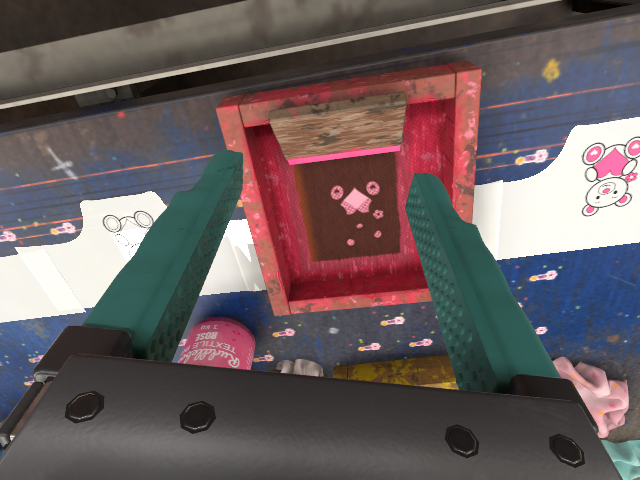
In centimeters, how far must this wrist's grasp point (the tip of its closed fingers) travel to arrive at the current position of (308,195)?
33.6

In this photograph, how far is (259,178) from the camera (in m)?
0.457

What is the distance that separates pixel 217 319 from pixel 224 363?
80 millimetres

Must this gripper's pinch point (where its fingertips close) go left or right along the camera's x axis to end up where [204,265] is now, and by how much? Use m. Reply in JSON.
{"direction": "left", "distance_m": 0.036}

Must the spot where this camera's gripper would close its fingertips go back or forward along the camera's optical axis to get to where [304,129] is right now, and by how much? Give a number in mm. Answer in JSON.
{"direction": "forward", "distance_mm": 232}

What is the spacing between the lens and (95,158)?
0.484 meters

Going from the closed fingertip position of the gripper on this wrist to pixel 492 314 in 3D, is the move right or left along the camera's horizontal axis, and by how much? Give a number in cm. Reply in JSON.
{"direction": "right", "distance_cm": 3.8}

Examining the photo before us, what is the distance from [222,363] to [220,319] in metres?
0.080

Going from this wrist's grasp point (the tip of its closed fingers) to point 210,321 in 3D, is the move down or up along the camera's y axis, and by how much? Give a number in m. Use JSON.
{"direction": "down", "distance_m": 0.146}

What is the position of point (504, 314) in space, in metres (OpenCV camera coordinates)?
(0.043, 0.018, 0.096)

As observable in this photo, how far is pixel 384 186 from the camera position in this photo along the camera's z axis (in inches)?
19.34

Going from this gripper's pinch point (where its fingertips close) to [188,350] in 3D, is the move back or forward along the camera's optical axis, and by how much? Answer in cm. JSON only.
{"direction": "forward", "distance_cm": 40.5}

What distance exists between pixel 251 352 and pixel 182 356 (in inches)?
3.91

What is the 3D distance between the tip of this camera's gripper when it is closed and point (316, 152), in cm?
28.6

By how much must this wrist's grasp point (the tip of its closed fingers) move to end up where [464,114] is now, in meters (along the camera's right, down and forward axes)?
(0.139, -0.099, 0.233)

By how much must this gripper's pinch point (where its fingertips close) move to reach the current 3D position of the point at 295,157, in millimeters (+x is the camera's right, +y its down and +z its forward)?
(-30, -67, 284)

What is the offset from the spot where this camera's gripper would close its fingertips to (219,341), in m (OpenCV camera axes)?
(-0.145, 0.168, 0.410)

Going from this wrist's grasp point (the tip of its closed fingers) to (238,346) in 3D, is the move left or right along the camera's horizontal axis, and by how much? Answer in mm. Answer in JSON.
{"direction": "left", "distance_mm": 120}

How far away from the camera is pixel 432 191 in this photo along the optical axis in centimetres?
14.8

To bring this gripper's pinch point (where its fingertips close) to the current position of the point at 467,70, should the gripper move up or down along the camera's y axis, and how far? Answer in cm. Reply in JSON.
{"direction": "up", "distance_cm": 13.4}
